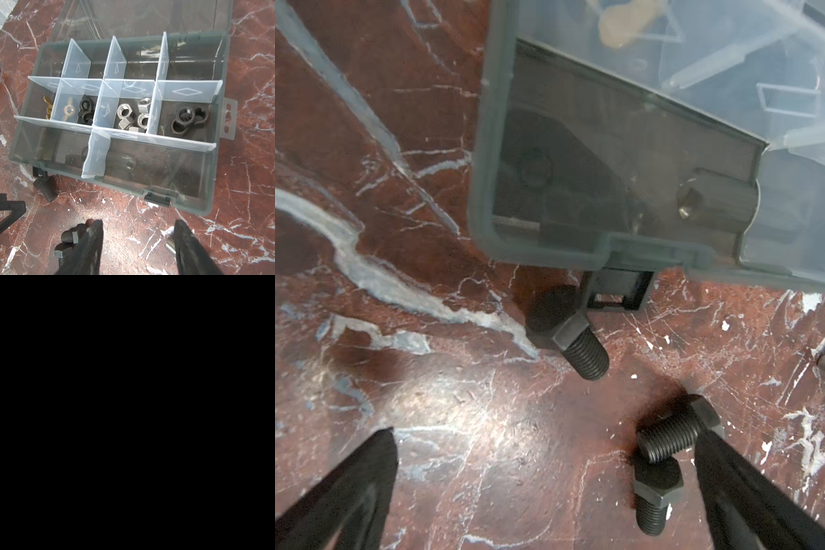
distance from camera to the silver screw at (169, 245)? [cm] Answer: About 20 centimetres
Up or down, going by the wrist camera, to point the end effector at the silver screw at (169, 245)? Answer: Down
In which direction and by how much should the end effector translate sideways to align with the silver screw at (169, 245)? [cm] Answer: Right by 5 centimetres
